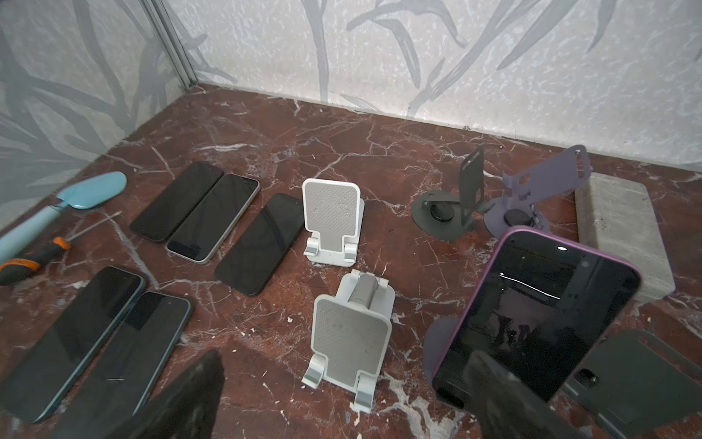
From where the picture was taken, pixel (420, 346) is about 0.26 metres away.
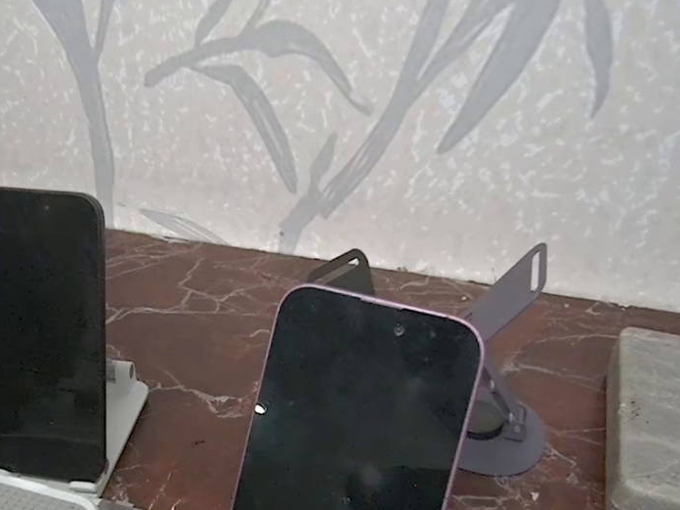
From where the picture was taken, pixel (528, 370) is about 0.49 metres away.
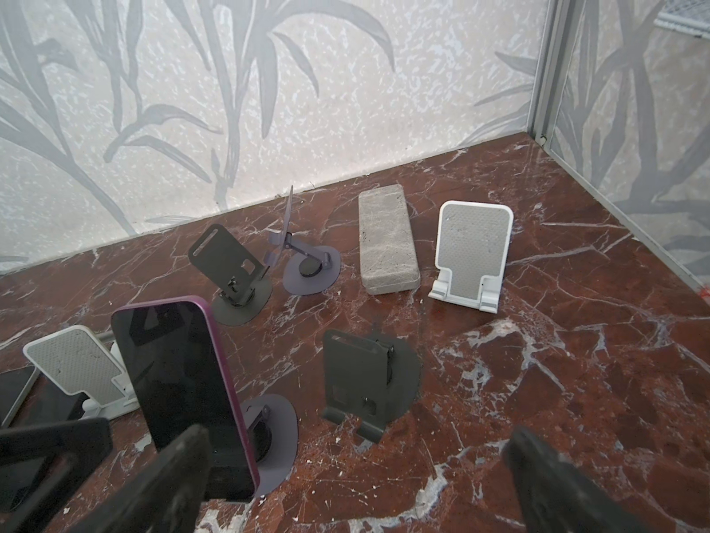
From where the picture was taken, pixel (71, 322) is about 0.46 metres away.
